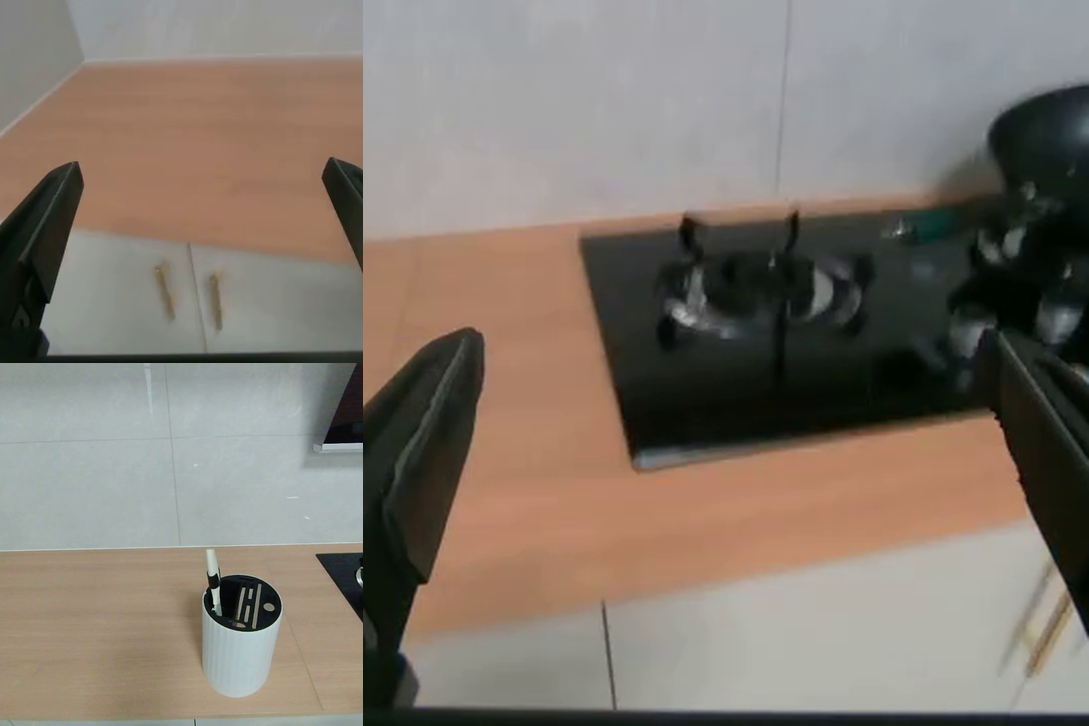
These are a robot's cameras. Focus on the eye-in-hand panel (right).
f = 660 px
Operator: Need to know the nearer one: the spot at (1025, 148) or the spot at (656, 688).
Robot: spot at (656, 688)
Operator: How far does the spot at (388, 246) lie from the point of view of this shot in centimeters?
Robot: 77
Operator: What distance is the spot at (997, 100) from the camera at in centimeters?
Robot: 96
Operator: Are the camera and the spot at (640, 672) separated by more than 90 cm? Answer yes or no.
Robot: No
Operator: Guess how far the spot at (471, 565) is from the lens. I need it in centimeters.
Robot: 40
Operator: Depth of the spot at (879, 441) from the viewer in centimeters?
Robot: 53
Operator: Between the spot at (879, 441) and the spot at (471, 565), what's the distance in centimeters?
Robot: 31
